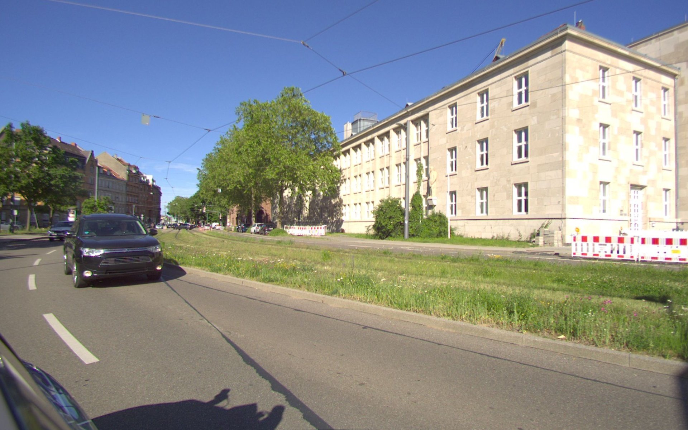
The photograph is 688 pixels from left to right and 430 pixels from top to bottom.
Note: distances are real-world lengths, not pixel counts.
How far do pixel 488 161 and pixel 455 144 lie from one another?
12.7 ft

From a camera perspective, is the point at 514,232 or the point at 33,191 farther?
the point at 33,191

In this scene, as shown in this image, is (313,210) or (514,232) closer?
(514,232)

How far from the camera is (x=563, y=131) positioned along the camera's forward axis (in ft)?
67.8

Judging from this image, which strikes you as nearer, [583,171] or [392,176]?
[583,171]

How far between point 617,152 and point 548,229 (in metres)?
7.17

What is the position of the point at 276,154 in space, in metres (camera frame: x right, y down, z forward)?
(-6.55, -6.04, 37.45)

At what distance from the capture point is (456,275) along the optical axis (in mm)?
9206

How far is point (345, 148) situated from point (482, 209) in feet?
81.0

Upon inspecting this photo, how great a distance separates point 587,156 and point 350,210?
28.7 metres

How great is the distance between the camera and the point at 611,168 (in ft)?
72.7

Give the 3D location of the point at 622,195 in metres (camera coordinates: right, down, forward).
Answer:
(17.94, -1.11, 22.59)

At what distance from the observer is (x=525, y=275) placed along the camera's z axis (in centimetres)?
848

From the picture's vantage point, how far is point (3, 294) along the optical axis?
290 inches

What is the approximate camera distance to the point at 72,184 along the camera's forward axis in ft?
134

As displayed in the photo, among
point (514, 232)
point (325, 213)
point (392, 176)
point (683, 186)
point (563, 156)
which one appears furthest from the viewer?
point (325, 213)

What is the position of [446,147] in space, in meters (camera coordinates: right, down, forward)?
(9.00, -5.37, 29.78)

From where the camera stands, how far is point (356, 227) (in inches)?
1762

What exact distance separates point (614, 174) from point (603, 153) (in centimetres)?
141

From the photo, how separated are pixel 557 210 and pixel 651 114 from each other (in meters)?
11.1

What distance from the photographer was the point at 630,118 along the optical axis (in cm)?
2322

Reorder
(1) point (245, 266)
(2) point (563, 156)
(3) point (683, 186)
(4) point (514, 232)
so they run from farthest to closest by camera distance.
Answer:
(3) point (683, 186) > (4) point (514, 232) > (2) point (563, 156) > (1) point (245, 266)

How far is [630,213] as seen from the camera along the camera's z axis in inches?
898
